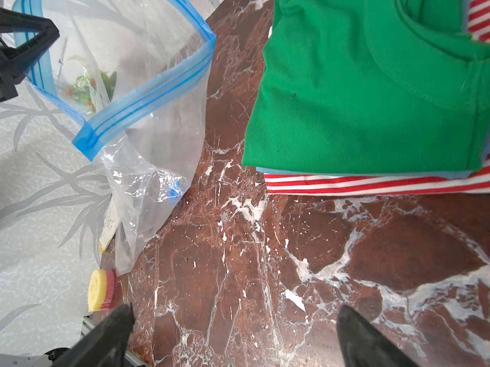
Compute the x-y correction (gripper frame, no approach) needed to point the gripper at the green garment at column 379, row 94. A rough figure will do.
Right by 11 cm / up by 8 cm.
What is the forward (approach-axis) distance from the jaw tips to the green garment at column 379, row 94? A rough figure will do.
About 12 cm.
